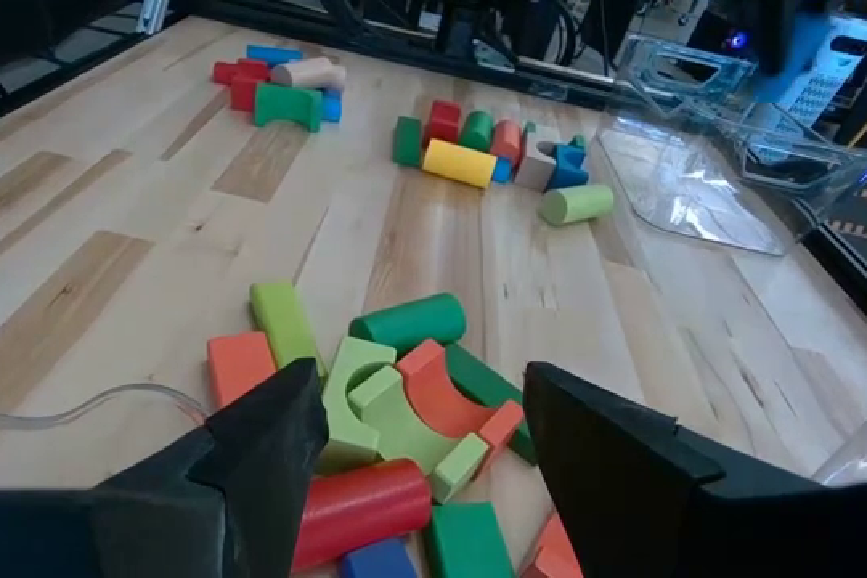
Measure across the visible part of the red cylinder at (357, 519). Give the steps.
Physical size ~ 2.8 cm
Edge pixels: (342, 474), (366, 545)
Size in the image = sqrt((366 - 342)**2 + (545 - 474)**2) = 75 px
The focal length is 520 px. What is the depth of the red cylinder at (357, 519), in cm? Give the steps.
Distance = focal length * physical size / size in the image = 520 * 2.8 / 75 = 19.4 cm
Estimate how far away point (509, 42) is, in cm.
72.3
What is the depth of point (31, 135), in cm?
40.1
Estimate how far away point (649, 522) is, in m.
0.065
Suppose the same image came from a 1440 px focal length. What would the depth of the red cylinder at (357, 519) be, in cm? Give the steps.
Distance = focal length * physical size / size in the image = 1440 * 2.8 / 75 = 53.8 cm
